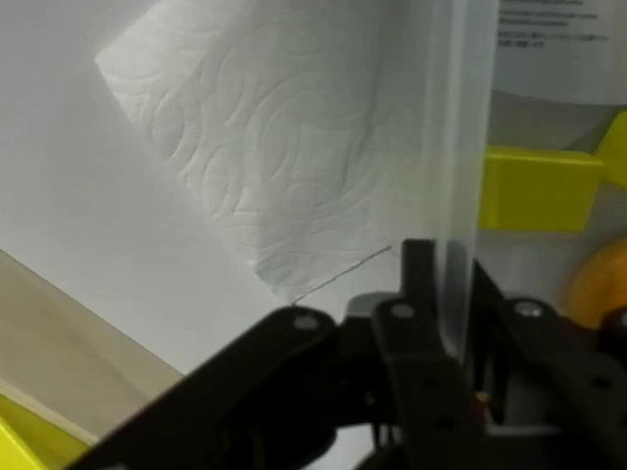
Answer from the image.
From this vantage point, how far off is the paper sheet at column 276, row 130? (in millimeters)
about 243mm
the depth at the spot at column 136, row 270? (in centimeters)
about 26.5cm
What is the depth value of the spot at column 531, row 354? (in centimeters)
about 11.0cm
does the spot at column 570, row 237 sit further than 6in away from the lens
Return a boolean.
true
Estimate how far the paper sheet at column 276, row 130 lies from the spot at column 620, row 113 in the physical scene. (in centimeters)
about 12.4cm
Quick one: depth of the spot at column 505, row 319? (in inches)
about 5.0in
